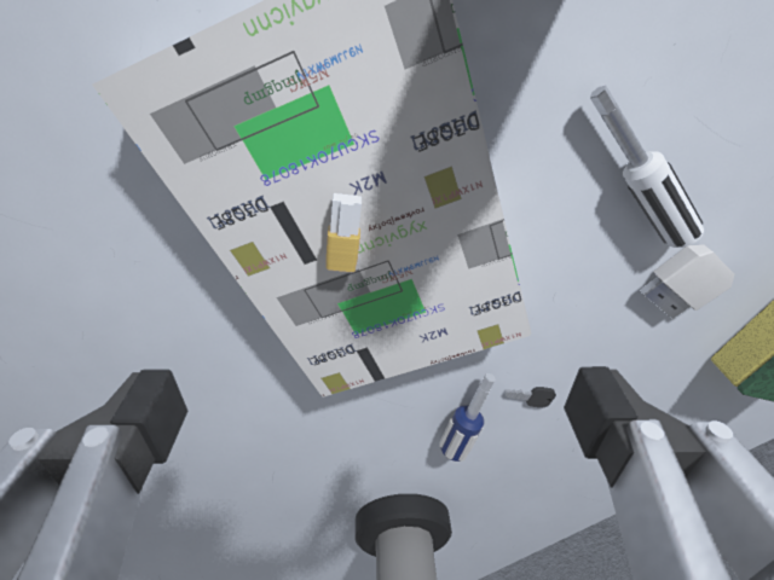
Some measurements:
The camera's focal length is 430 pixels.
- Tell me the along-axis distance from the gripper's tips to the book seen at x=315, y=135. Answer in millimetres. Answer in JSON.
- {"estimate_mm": 92}
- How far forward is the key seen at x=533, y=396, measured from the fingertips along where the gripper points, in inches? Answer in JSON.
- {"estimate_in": 4.8}
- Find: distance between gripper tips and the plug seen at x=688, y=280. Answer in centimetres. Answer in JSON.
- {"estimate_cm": 21.3}
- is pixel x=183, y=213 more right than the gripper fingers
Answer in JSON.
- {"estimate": false}
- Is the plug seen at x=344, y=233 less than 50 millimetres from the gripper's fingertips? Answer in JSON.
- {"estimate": false}
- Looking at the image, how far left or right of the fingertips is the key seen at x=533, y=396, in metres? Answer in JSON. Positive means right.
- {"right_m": 0.109}
